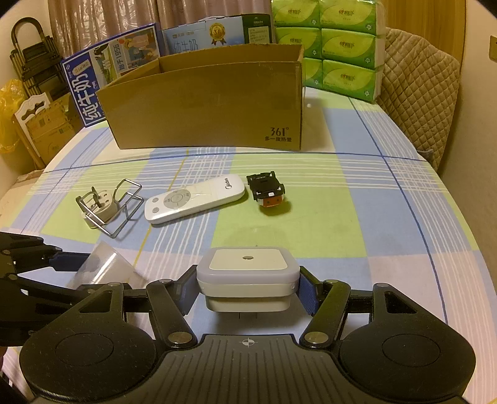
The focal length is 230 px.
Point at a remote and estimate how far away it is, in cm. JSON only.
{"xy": [171, 205], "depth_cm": 23.9}
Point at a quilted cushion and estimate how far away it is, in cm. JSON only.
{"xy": [420, 86], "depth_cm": 48.6}
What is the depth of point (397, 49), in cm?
43.4
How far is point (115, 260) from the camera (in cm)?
17.3
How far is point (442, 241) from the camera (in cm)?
18.4
